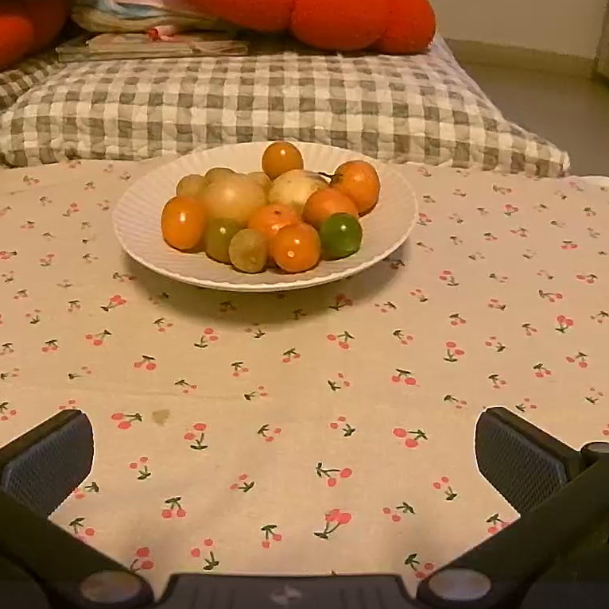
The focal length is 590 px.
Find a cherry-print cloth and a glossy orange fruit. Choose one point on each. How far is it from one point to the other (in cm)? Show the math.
Cherry-print cloth: at (295, 430), depth ~ 29.0 cm
Glossy orange fruit: at (295, 247), depth ~ 35.2 cm
Gap across the image ~ 9.4 cm
Depth gap = 35.2 - 29.0 = 6.2 cm
Straight-line distance = sqrt(gap across the image**2 + depth gap**2) = sqrt(9.4**2 + 6.2**2) = 11.3 cm
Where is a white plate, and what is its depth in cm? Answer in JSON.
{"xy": [136, 219], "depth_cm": 40.4}
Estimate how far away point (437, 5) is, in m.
2.182
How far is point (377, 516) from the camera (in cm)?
24.8
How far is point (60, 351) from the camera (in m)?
0.343
